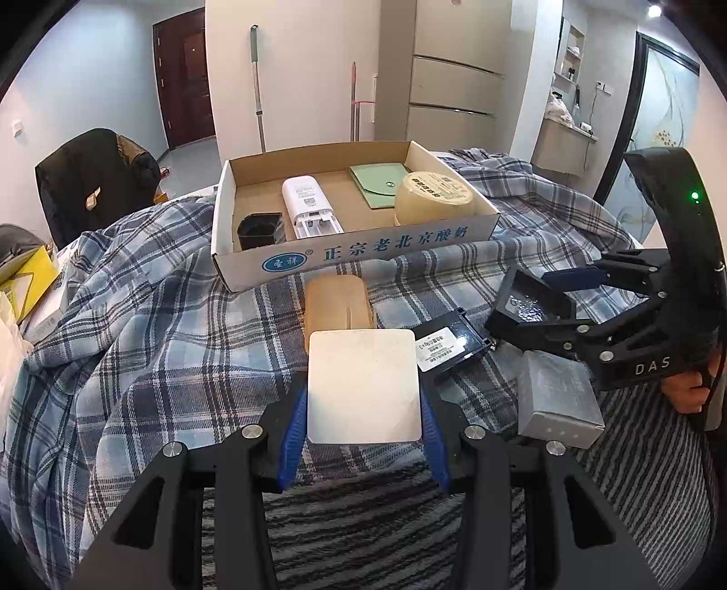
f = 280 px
Relative to the camera, point [469, 126] is deeper than point [554, 329] by 100.1 cm.
A string stretched from point [601, 256] to point [135, 284] would measure 50.6 cm.
Point [485, 243] lies at roughly 22.2 cm from the camera.
Between point [135, 284] and point [601, 256], the one lying at greater depth is point [601, 256].
Comparing point [526, 115] with point [336, 179], the nearer to the camera is point [336, 179].
